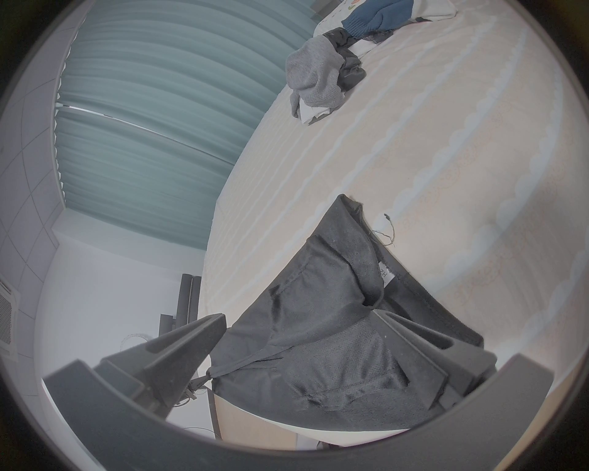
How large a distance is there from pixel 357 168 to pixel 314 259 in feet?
0.421

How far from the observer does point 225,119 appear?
113.2 cm

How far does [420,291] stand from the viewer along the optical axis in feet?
0.327

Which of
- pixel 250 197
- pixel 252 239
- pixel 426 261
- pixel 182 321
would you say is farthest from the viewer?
pixel 182 321

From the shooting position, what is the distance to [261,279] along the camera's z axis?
0.303 metres

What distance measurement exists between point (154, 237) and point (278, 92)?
2514 millimetres

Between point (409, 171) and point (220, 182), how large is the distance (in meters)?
1.812

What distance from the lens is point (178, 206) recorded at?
66.33 inches

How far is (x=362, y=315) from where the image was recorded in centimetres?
12.4

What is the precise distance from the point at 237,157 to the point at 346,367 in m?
1.709

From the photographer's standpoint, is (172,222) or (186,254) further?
(186,254)

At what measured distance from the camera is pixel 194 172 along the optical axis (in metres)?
1.439

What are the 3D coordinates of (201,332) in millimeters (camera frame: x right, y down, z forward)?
(-45, 47, 63)

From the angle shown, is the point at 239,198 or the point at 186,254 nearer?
the point at 239,198

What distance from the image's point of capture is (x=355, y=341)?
12.1cm

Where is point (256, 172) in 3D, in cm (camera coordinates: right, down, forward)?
(-13.9, -23.6, 55.5)

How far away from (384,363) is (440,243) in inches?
4.10

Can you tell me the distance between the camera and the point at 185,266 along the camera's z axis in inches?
83.00

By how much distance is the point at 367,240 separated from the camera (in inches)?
5.78

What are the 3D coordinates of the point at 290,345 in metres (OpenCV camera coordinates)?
(-0.005, 0.137, 0.175)

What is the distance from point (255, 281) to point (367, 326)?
9.87 inches

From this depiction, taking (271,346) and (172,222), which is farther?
(172,222)

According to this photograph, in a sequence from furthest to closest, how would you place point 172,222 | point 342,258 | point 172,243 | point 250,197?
point 172,243 > point 172,222 > point 250,197 > point 342,258
